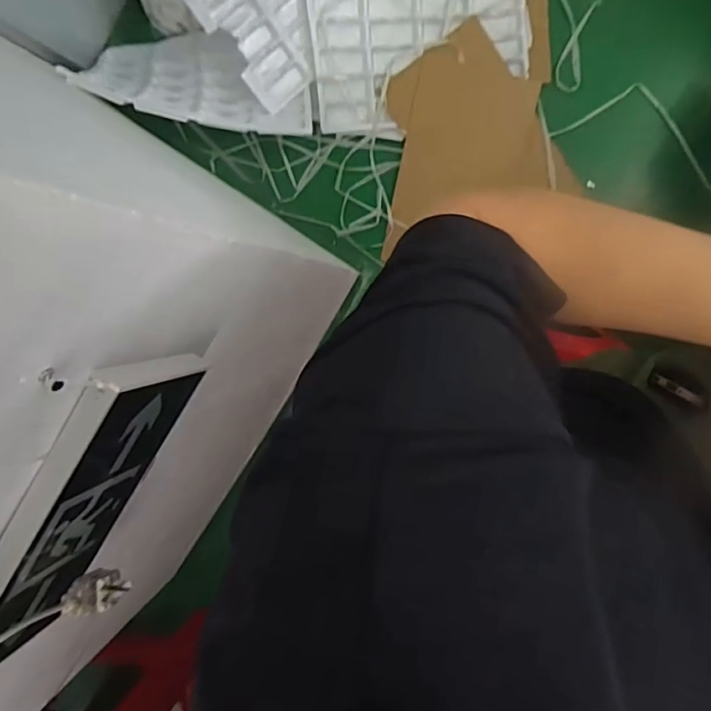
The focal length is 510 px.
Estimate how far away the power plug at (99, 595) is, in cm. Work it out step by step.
Edges: (70, 615), (118, 569)
True span: about 6.3 cm
Apparent span = sqrt((118 - 70)^2 + (615 - 569)^2) = 66 px
Distance from the camera = focal length * true span / apparent span = 510 * 6.3 / 66 = 48.7 cm
